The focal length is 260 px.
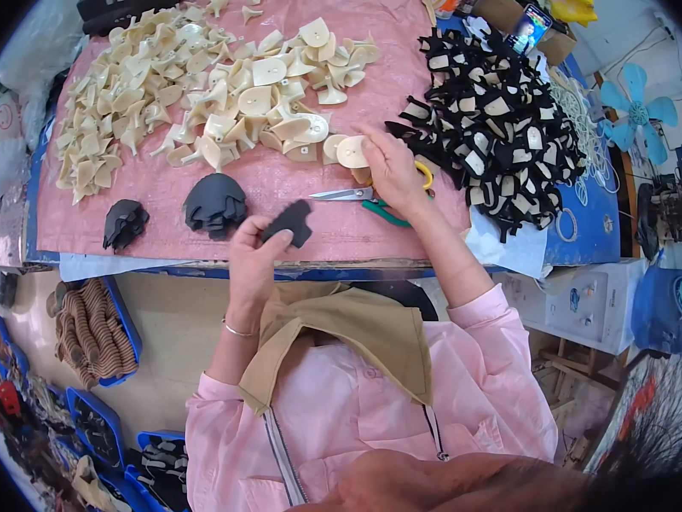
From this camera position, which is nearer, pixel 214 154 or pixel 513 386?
pixel 513 386

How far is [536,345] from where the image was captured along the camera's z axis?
1355mm

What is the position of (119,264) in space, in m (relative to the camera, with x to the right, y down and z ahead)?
(-0.397, 0.015, 0.343)

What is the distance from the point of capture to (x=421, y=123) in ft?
1.299

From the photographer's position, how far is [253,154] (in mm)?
381

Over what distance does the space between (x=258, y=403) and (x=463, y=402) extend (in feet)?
0.632

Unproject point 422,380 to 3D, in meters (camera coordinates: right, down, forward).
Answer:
(0.079, 0.123, 0.227)

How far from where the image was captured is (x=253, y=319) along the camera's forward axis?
0.320m

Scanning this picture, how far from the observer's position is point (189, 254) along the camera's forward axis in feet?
1.217

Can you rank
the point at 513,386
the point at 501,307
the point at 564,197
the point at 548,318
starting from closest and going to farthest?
the point at 513,386
the point at 501,307
the point at 564,197
the point at 548,318

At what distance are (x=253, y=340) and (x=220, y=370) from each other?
7.3 centimetres

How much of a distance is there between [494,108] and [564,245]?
0.362 metres

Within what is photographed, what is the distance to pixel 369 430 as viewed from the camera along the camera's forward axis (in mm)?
191

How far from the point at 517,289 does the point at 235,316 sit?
3.445ft

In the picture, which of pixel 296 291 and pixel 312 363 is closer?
pixel 312 363

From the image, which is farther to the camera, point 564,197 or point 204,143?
point 564,197

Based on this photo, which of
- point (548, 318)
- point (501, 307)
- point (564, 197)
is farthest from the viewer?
point (548, 318)

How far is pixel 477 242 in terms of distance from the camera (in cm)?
41.5

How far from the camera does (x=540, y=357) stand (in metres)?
1.146

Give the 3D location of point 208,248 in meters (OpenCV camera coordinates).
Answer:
(-0.209, -0.011, 0.376)

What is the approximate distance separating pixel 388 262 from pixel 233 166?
292 millimetres

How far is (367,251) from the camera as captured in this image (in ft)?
1.311

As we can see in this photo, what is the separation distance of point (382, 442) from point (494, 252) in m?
0.379
